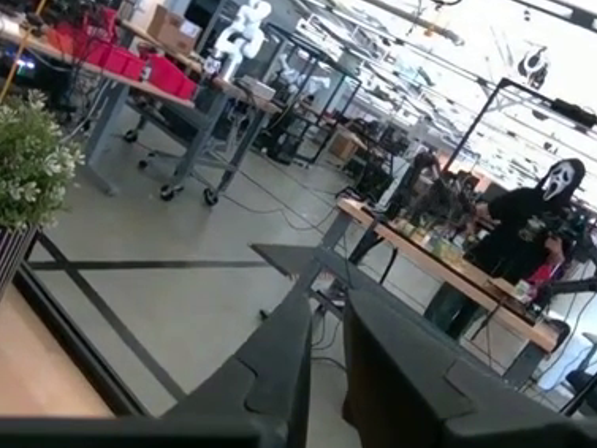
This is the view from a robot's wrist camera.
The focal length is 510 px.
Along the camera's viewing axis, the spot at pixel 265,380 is 65 millimeters out.
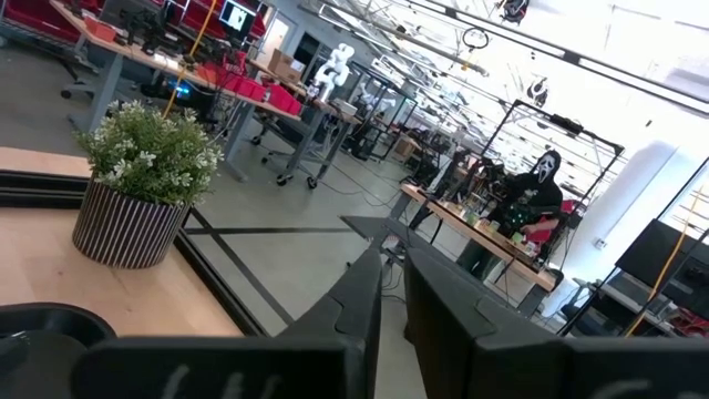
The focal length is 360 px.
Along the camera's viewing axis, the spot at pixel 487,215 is 2595 millimeters out.
